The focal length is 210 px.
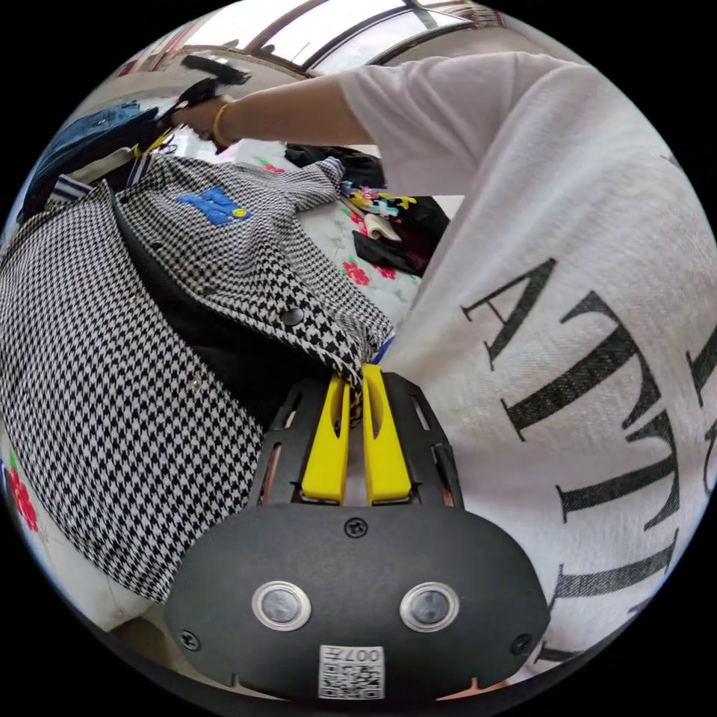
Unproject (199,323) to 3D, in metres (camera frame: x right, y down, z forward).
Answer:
(-0.153, -0.039, 0.159)

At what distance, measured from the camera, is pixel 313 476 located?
2.52 inches

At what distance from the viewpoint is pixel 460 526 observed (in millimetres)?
44

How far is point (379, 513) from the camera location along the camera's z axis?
49 millimetres

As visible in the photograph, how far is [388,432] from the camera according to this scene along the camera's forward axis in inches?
3.22

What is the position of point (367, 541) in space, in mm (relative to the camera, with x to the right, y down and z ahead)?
(1, 44, 42)

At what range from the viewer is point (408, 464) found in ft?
0.227

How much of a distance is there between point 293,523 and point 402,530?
29 millimetres

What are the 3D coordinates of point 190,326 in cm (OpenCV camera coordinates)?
(-15.9, -3.5, 15.1)

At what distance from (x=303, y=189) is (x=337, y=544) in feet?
1.874

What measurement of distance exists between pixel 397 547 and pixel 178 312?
229 millimetres

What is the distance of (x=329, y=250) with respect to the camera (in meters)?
0.407

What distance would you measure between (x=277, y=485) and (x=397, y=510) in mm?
39

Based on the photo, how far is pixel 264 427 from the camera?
0.172m

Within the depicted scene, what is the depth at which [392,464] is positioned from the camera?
0.069 meters

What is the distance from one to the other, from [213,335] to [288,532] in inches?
7.29

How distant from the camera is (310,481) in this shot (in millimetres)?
62
